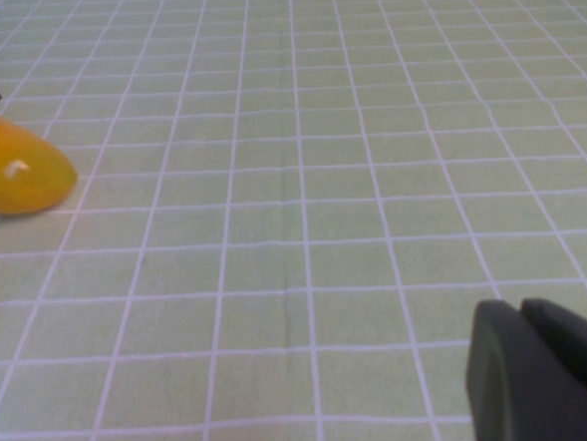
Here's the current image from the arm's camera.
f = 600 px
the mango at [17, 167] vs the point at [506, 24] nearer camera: the mango at [17, 167]
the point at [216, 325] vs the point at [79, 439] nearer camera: the point at [79, 439]
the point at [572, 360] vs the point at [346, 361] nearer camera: the point at [572, 360]
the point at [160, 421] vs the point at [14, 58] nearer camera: the point at [160, 421]
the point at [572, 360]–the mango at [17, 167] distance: 345mm
